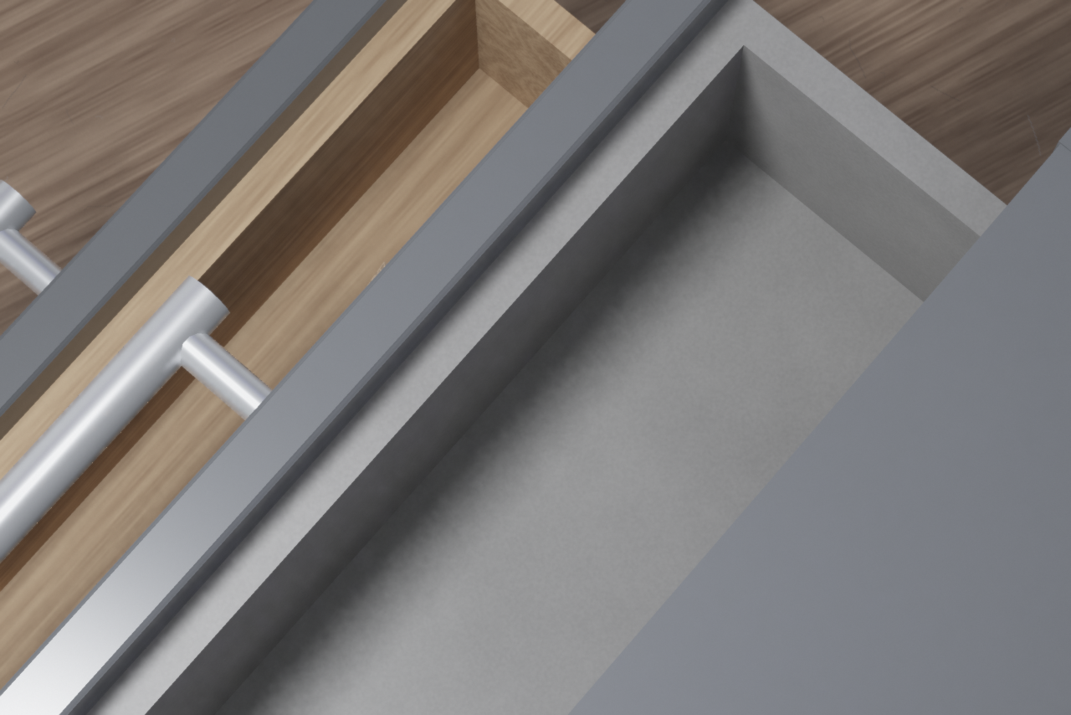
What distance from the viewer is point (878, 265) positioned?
64.2 cm

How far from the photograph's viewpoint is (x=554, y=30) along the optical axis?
685mm

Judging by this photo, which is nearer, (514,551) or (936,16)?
(514,551)

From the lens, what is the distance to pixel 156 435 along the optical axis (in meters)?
0.72

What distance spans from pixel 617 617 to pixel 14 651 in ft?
0.53

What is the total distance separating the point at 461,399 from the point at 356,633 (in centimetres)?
5.6

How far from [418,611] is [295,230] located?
0.12 meters

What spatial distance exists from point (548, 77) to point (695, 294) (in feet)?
0.29

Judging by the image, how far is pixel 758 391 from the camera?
0.64 m

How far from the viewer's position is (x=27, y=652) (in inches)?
28.07

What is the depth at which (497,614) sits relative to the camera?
625mm

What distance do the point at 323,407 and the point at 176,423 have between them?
0.17 meters

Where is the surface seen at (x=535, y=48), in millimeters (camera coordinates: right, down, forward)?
(0, -69, 697)

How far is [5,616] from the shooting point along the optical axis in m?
0.71

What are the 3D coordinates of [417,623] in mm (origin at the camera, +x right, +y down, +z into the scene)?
(-24, 54, 625)

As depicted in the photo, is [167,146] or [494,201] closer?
[494,201]

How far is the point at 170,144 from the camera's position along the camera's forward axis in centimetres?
84.8

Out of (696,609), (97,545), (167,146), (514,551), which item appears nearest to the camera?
(696,609)

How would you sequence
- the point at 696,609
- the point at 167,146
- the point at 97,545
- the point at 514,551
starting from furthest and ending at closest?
the point at 167,146 → the point at 97,545 → the point at 514,551 → the point at 696,609

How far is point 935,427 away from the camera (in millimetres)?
547

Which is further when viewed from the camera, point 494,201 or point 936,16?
point 936,16

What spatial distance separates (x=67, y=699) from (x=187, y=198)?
0.486 feet

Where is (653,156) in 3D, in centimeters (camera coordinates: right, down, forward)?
(2.3, -3.9, 59.3)
